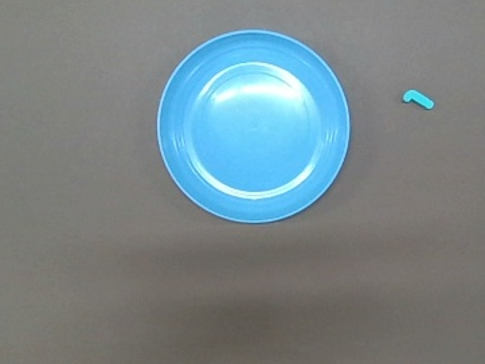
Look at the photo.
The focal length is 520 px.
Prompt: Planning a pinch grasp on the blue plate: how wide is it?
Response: 20cm

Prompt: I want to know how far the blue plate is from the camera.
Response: 55cm

